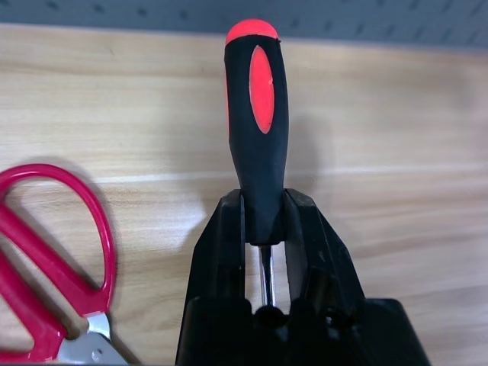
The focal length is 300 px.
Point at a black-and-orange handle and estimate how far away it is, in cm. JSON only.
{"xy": [256, 130], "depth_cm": 11.7}
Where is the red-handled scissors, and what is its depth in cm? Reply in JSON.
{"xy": [46, 262], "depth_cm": 14.6}
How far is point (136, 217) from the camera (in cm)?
16.4
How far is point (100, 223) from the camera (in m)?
0.156
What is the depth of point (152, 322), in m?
0.151
